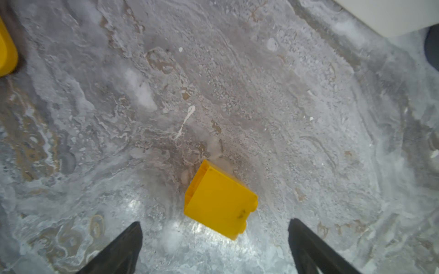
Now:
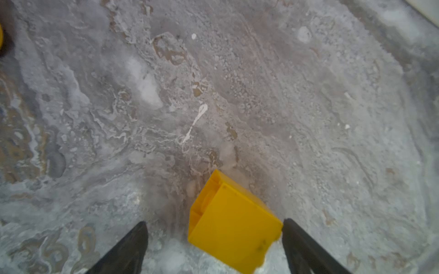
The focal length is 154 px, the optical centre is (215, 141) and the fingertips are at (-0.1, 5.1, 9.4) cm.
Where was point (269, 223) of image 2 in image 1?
[247, 196]
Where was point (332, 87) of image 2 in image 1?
[297, 86]
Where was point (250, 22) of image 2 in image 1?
[227, 36]
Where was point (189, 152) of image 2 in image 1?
[181, 146]
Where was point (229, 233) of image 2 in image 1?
[216, 206]
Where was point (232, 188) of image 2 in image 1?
[217, 170]
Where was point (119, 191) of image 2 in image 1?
[123, 182]
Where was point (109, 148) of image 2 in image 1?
[113, 146]
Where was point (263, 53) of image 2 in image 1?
[239, 61]
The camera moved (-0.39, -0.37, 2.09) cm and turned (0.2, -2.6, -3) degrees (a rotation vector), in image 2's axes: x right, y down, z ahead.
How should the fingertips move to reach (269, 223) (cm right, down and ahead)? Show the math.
Match in image 1: (247, 196)
Lens distortion: small
Corrected for the turn = (247, 196) rotated by (-0.2, 2.6, 3) degrees = (251, 199)
Parallax in y = 199 - 223 = -24 px
Pixels from centre = 199 - 141 = 58 px
Depth = (focal length * move down - pixels from centre * move ahead) / parallax = (154 * (-0.37) - 58 * 2.09) / (-24) = (-56.98 - 121.22) / (-24) = -178.2 / (-24) = 7.4 cm
Right of the camera ~ 2.6 cm
Down from the camera ~ 3.7 cm
Offset = (right, down, depth) - fingertips = (2.6, 3.7, 7.4) - (-0.1, 5.1, 9.4) = (2.7, -1.4, -2.0) cm
Between the fingers? no
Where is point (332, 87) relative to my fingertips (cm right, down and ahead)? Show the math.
Match in image 1: (297, 86)
Lens distortion: small
Corrected for the turn = (297, 86) rotated by (-0.2, 2.6, 3) degrees = (309, 90)
Parallax in x = 309 - 332 = -23 px
Pixels from centre = 309 - 215 = 94 px
Depth = (focal length * move right - pixels from centre * move ahead) / parallax = (154 * (-0.39) - 94 * 2.09) / (-23) = (-60.06 - 196.46) / (-23) = -256.52 / (-23) = 11.2 cm
Right of the camera ~ 8.6 cm
Down from the camera ~ -3.7 cm
Offset = (right, down, depth) - fingertips = (8.6, -3.7, 11.2) - (-0.1, 5.1, 9.4) = (8.7, -8.8, 1.8) cm
Between the fingers? no
